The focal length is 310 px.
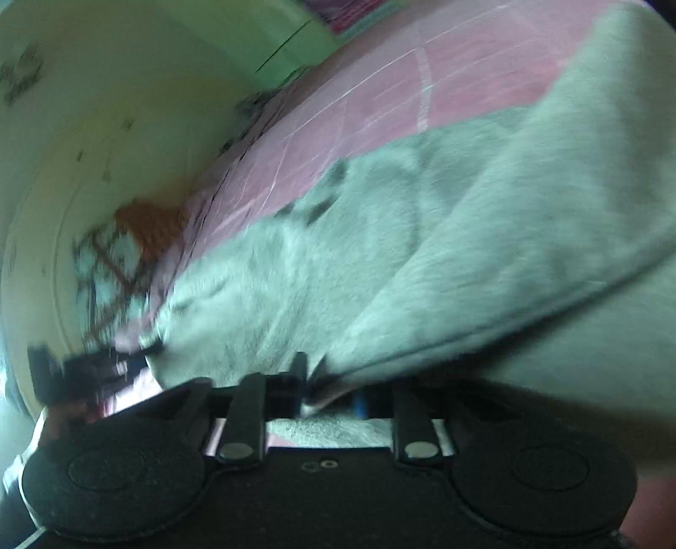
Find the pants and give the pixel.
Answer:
(444, 237)

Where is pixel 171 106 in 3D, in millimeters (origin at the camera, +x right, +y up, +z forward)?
(-809, 916, 1303)

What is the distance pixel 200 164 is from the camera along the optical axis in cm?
135.8

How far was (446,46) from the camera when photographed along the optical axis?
1.395 ft

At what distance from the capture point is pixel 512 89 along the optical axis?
0.26m

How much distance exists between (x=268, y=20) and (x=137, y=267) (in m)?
1.70

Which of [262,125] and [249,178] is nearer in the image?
[249,178]

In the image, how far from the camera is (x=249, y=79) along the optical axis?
1811 millimetres

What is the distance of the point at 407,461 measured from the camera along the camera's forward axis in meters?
0.06

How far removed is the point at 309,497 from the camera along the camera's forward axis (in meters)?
0.05

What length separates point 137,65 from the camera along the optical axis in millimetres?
1168

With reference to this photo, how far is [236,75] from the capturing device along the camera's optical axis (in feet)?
5.67

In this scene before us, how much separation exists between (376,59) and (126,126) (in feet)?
3.76

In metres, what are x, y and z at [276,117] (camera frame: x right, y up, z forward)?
(-0.198, 0.637, 1.086)

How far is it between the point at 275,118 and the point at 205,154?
0.49 m

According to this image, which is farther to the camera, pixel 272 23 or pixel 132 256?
pixel 272 23

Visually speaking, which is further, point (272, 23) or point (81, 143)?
point (272, 23)

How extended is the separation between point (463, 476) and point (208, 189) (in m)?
1.15
